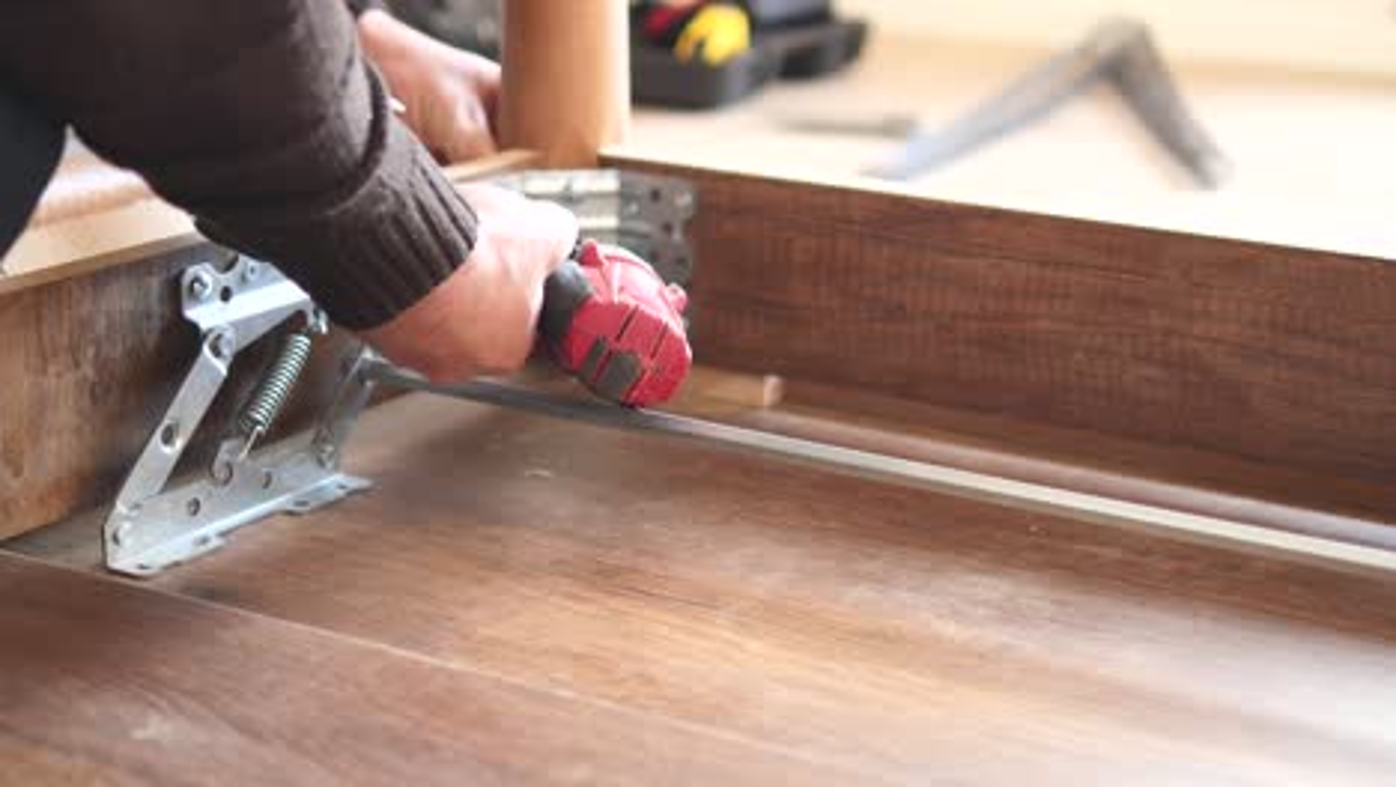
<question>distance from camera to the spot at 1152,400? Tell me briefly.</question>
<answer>Close to 1.88 m.</answer>
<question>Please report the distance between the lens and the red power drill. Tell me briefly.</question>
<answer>Estimated at 1.70 m.</answer>
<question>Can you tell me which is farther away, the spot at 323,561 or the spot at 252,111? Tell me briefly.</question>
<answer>Probably the spot at 323,561.</answer>
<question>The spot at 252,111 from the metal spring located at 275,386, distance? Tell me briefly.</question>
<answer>~0.38 m</answer>
